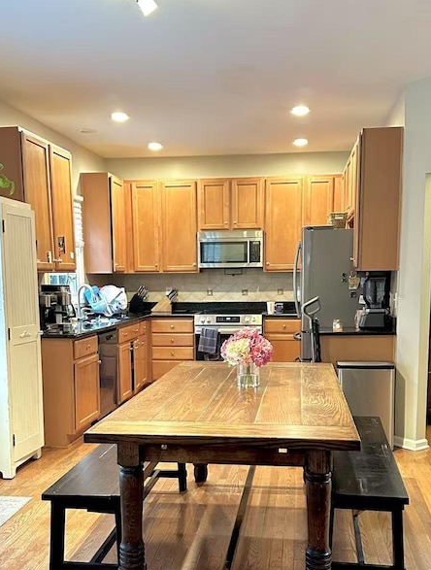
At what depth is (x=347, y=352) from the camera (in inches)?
172

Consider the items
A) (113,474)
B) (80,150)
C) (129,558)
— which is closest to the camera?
(129,558)

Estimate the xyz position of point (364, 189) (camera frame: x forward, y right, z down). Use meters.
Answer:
(4.25, 1.11, -0.71)

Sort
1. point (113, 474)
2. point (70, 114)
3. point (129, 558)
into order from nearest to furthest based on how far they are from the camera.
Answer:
point (129, 558), point (113, 474), point (70, 114)

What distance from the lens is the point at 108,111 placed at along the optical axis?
15.3ft

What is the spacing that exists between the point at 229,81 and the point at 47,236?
1.82m

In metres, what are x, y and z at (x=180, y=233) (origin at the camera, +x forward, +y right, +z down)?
(6.52, -0.42, -0.60)

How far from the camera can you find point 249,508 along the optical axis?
10.1 feet

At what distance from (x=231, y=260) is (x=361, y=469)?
4.14 metres

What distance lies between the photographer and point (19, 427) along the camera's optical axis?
3599mm

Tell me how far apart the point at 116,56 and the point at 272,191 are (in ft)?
10.6

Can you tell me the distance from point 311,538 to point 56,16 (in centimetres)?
275

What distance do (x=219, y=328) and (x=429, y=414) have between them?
2.31m

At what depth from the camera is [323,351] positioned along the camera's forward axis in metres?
4.41

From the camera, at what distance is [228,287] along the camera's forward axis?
679 cm

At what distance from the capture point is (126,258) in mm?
6502

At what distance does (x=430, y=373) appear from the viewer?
189 inches

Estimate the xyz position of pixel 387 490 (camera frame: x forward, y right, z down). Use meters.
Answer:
(2.23, 0.70, 0.84)

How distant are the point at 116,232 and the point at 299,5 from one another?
3.78m

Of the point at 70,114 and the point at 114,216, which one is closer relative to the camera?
the point at 70,114

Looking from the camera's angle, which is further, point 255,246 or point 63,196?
point 255,246

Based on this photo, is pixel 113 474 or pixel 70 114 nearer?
pixel 113 474

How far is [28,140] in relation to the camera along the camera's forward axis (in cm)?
410
